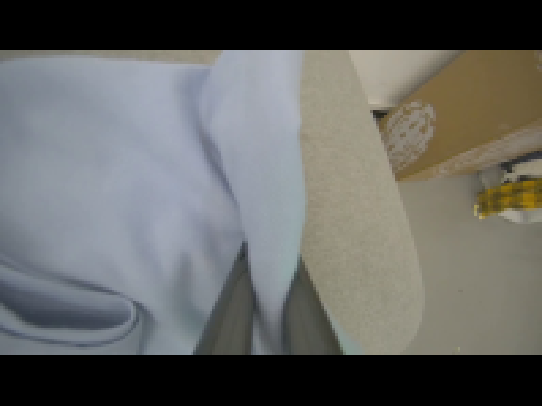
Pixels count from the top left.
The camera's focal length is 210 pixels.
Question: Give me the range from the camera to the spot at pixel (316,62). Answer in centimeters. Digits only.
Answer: 27.0

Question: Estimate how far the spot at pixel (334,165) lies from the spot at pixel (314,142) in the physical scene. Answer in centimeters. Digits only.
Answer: 3.3

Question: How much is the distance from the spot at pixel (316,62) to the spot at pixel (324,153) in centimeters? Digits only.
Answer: 13.7

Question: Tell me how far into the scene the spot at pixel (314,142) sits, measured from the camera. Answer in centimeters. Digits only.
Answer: 22.8

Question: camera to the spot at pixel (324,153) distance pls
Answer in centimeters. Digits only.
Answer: 22.6

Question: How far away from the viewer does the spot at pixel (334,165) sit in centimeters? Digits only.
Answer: 22.1

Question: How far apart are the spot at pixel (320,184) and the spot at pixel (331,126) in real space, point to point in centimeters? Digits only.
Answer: 7.7

